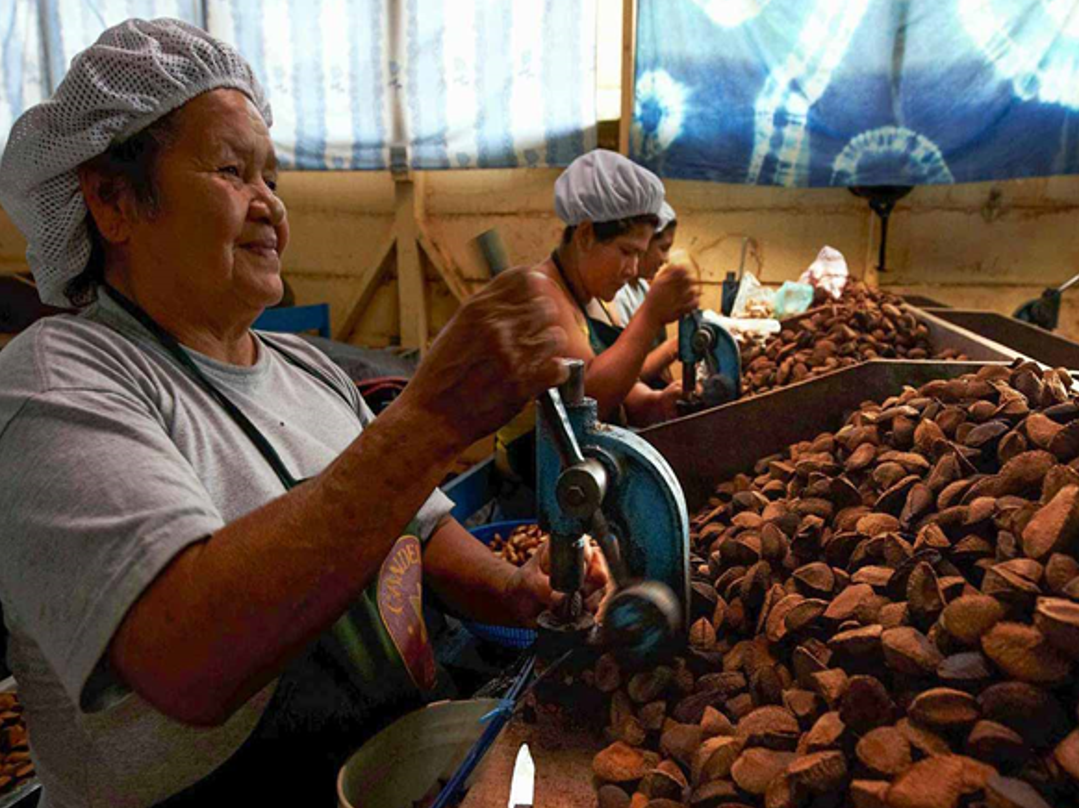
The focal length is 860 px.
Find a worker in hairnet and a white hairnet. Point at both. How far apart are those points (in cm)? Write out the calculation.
Worker in hairnet: pixel (592, 284), depth ≈ 170.2 cm
White hairnet: pixel (97, 123), depth ≈ 77.9 cm
Gap in the image plane ≈ 47.0 cm
Depth gap = 170.2 − 77.9 = 92.3 cm
Distance = √(gap in the image plane² + depth gap²) = √(47.0² + 92.3²) = 103.6 cm
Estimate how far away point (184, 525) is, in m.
0.65
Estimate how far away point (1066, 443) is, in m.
0.72
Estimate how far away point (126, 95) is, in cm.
77.9
